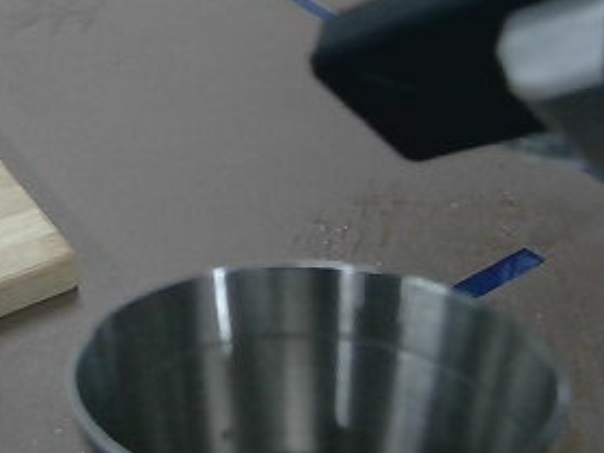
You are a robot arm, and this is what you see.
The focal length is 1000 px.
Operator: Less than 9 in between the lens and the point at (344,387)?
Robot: Yes
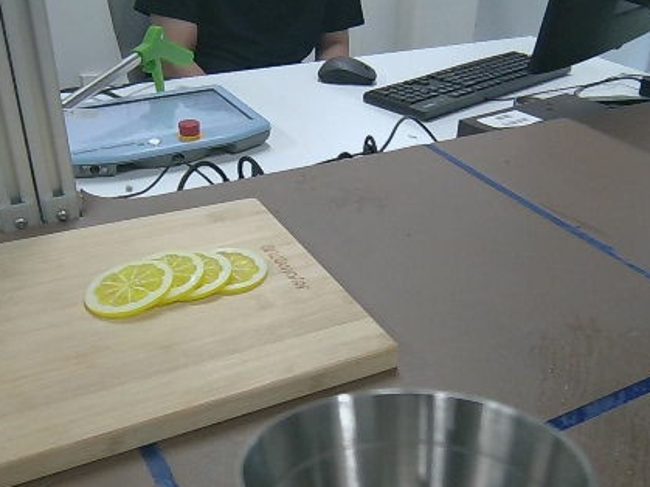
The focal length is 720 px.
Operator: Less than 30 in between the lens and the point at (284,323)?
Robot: Yes
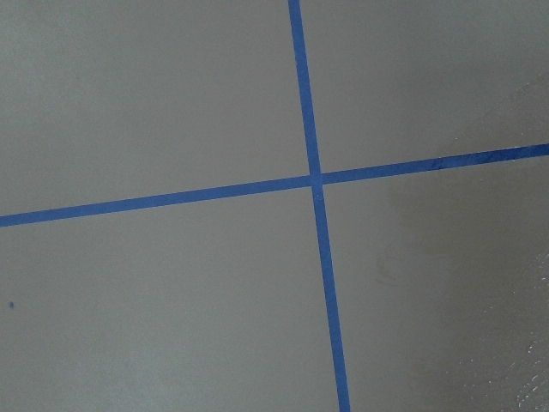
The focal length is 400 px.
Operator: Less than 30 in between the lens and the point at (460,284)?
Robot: Yes
